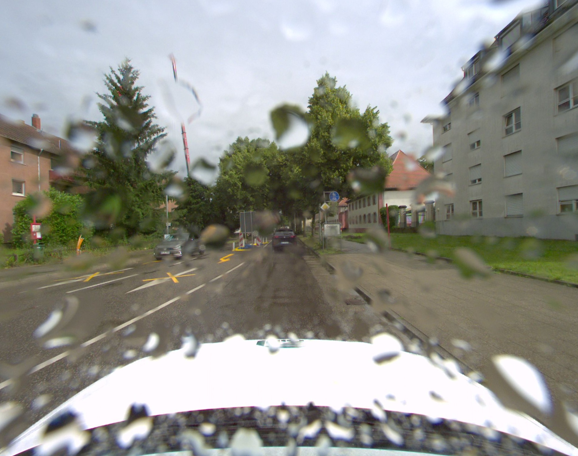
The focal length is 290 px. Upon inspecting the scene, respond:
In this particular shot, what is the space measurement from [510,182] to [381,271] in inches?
643

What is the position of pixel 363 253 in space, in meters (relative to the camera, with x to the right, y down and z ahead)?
(3.86, 1.31, 15.45)

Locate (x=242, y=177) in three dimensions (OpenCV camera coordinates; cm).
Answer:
(-614, -653, 3764)

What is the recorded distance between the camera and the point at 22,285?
8439 mm

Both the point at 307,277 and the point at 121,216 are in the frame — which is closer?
the point at 307,277

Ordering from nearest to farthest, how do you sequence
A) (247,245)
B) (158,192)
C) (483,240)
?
(483,240) < (247,245) < (158,192)

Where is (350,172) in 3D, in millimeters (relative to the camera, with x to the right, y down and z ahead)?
(3424, -3082, 16651)

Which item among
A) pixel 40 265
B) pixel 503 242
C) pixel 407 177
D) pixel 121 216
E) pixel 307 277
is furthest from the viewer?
pixel 407 177

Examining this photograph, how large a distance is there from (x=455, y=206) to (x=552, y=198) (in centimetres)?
925

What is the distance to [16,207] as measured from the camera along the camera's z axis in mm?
20751

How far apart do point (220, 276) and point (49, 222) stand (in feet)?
63.1

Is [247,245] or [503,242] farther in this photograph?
[247,245]

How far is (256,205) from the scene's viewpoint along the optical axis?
4006cm

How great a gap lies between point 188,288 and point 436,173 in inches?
1126

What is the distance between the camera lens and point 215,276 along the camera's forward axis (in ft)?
31.2

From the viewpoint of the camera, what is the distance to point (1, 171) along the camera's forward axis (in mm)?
21777

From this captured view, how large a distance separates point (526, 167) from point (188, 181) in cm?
4510

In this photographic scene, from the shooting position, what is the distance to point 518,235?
63.8ft

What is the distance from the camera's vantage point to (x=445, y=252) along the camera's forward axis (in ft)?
41.0

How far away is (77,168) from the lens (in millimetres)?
24988

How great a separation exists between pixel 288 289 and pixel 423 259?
22.9 feet

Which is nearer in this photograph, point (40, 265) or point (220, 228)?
point (40, 265)

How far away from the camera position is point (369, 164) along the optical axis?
17682 millimetres
